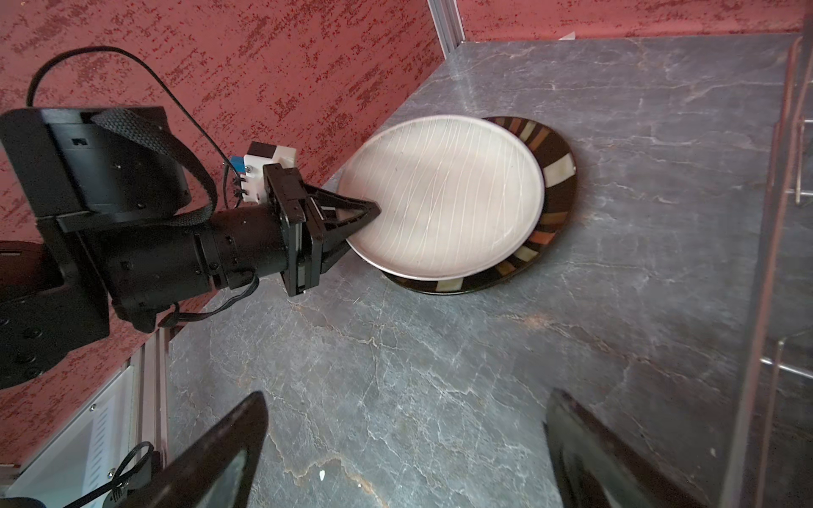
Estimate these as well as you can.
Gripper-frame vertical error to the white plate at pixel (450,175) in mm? 12 mm up
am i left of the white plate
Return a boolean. True
